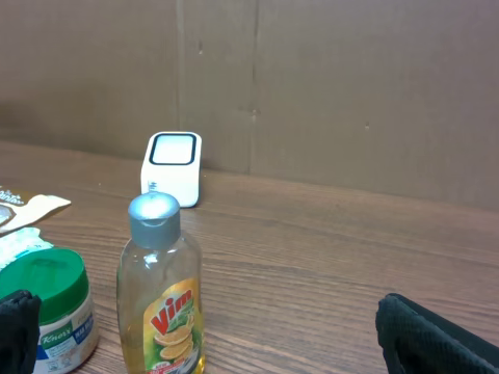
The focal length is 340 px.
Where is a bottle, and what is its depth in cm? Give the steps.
Pixel: (160, 310)
Endpoints: (117, 284), (200, 282)
Apparent size = sqrt((200 - 117)^2 + (284 - 282)^2) = 83 px
Physical size: about 5.4 cm
Depth = focal length * physical size / apparent size = 340 * 5.4 / 83 = 22.1 cm
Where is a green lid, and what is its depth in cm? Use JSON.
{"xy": [47, 273], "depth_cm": 26.2}
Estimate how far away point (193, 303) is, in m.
0.229
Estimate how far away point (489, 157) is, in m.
0.509
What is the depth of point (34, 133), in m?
0.822
